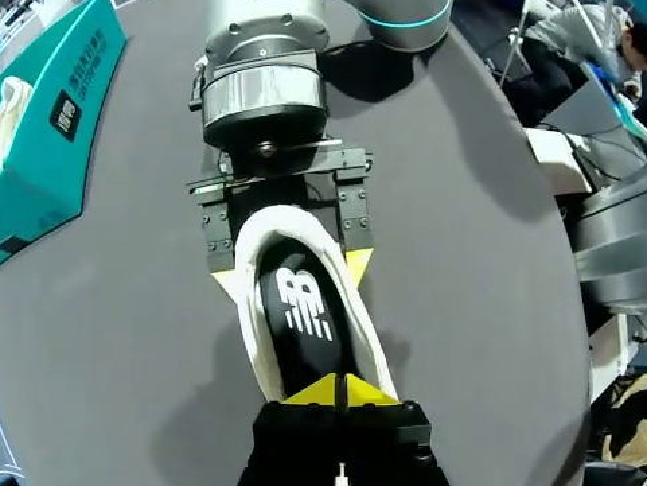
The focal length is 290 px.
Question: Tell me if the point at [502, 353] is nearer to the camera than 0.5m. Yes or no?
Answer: Yes.

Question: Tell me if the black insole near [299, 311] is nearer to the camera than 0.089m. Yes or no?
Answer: No.

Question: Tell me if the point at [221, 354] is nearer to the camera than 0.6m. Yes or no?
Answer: Yes.

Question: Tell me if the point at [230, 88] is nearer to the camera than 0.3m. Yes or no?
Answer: Yes.

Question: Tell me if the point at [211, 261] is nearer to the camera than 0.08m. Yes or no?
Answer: No.

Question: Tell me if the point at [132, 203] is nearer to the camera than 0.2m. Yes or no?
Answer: No.

